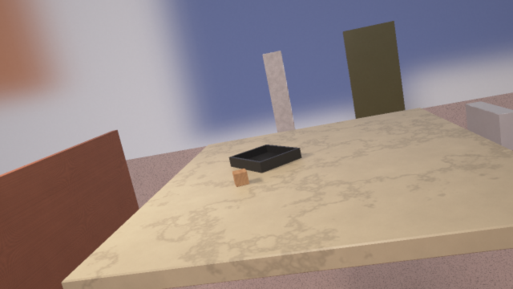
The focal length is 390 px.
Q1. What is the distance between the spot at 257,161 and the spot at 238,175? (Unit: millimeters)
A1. about 85 mm

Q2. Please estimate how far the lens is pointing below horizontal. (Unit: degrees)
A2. about 11 deg

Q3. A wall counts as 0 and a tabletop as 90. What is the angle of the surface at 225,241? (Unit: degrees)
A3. about 90 deg

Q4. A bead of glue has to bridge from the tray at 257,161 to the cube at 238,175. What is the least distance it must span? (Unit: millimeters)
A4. about 47 mm

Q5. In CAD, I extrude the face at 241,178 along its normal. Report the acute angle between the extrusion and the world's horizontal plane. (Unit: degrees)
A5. about 0 deg

